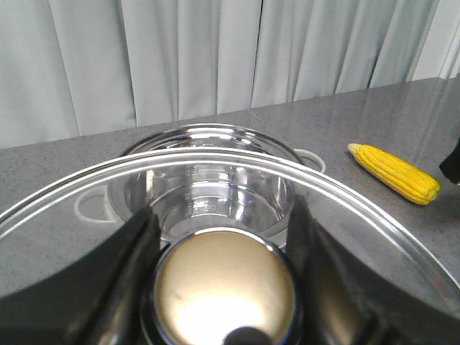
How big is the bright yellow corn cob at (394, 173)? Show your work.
Real span ~ 18.1 cm
Edges: (348, 145), (434, 197)
Span in the image = sqrt((434 - 348)**2 + (197 - 145)**2) = 100 px
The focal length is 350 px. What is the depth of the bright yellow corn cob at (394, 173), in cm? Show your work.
Depth = focal length * real span / span in the image = 350 * 18.1 / 100 = 63.4 cm
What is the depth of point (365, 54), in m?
0.949
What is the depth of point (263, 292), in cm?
9.0
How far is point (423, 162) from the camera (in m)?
0.702
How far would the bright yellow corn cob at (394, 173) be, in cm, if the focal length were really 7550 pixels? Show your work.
Depth = focal length * real span / span in the image = 7550 * 18.1 / 100 = 1366.5 cm
